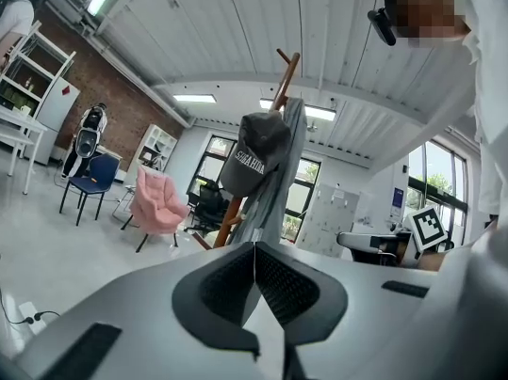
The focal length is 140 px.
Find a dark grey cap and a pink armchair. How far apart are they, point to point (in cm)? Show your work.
Dark grey cap: pixel (264, 135), depth ≈ 37.0 cm
Pink armchair: pixel (155, 213), depth ≈ 129.4 cm
Gap in the image plane ≈ 119.1 cm
Depth gap = 129.4 − 37.0 = 92.4 cm
Straight-line distance = √(gap in the image plane² + depth gap²) = √(119.1² + 92.4²) = 150.7 cm
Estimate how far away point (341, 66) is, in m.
1.406
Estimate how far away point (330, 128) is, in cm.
272.6
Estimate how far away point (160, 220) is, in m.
1.347
